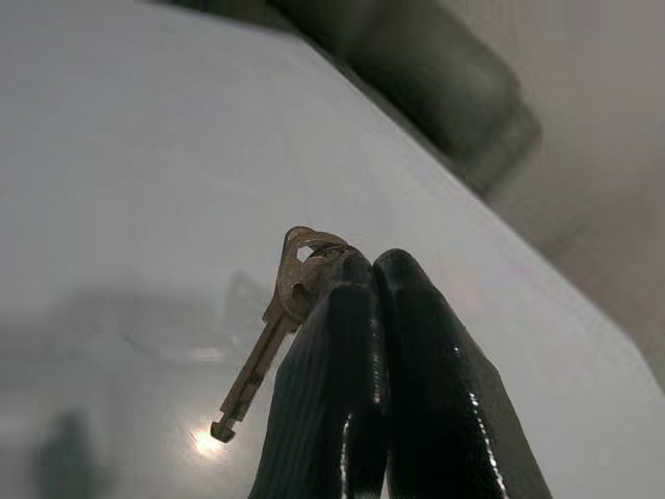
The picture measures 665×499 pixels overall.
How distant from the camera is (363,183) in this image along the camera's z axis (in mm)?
351

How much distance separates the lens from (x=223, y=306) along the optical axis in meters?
0.16

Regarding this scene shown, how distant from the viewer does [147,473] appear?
0.11m

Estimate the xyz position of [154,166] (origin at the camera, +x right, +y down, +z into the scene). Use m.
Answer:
(-0.083, -0.037, 0.193)

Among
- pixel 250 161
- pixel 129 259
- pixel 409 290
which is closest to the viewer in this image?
pixel 409 290

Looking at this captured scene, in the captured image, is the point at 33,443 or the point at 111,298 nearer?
the point at 33,443

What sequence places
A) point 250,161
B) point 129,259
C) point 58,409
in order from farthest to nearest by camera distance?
1. point 250,161
2. point 129,259
3. point 58,409

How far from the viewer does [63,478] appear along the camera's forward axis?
98mm

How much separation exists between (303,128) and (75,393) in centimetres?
28.3

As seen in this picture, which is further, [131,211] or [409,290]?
[131,211]

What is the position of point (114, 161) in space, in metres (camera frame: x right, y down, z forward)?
(-0.094, -0.037, 0.179)

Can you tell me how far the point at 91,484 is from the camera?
10.1cm

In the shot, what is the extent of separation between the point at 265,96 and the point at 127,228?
0.23 m

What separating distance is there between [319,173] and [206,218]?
0.13m

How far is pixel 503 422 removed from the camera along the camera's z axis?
0.202 feet

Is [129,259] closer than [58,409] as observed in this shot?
No

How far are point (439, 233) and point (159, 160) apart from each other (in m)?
0.26

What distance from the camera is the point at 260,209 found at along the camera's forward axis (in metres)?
0.22

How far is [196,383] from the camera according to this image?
0.13m

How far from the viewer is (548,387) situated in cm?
30.7

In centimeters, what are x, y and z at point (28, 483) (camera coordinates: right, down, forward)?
(-6.8, 5.3, 9.4)

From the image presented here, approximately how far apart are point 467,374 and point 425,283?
0.074ft

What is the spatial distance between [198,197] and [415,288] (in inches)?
5.84
